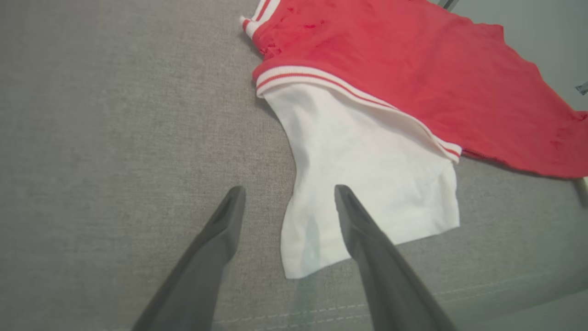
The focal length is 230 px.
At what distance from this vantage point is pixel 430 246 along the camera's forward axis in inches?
6.00

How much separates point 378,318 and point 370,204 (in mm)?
88

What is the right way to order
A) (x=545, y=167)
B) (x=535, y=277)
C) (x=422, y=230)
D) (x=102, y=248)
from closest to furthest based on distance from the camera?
(x=102, y=248) → (x=422, y=230) → (x=535, y=277) → (x=545, y=167)

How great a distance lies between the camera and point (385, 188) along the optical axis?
0.149 m

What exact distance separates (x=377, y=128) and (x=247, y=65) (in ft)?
0.337

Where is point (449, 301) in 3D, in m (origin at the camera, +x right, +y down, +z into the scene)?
(0.102, 0.083, 0.145)

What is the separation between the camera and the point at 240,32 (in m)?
0.173

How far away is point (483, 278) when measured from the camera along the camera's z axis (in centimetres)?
15.9

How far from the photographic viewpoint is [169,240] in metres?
0.111

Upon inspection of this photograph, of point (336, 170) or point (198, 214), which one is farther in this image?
point (336, 170)

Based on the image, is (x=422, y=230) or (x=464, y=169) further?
(x=464, y=169)

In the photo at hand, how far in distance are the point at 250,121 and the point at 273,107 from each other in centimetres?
1.7

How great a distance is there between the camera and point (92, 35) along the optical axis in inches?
5.39

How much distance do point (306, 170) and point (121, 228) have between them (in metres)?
0.097

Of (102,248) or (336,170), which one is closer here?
(102,248)

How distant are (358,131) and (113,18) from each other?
18.4 cm

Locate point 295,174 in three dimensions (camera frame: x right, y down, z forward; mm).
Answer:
(1, -1, 139)

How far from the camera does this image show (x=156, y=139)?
12.2cm

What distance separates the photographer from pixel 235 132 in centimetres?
13.7

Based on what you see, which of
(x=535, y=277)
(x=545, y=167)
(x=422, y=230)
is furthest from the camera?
(x=545, y=167)

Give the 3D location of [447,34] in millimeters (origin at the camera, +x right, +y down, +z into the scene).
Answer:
(201, -187, 286)

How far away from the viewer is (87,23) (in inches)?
5.51

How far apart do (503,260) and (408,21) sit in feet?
0.875
